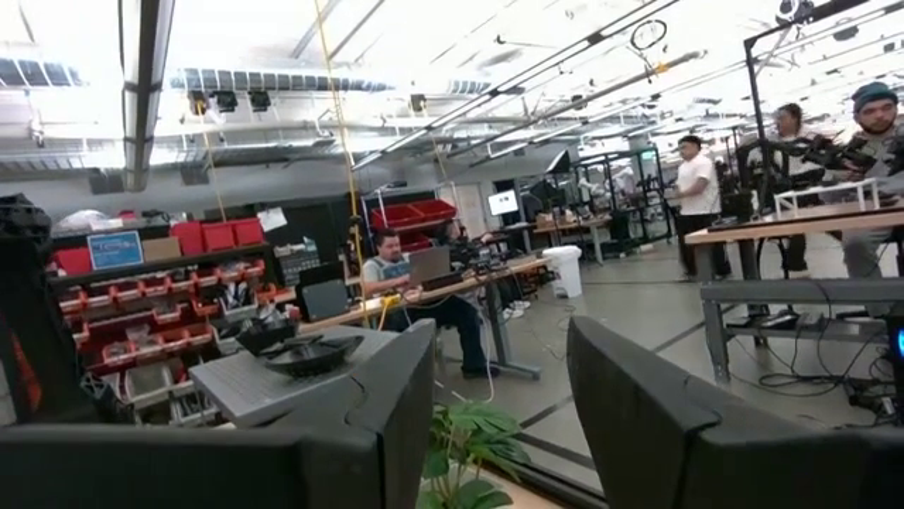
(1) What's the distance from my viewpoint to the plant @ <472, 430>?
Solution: About 36.3 cm.
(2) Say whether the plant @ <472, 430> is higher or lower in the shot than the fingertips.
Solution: Lower.
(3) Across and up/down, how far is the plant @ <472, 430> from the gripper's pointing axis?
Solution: Right by 0.4 cm, down by 20.0 cm.
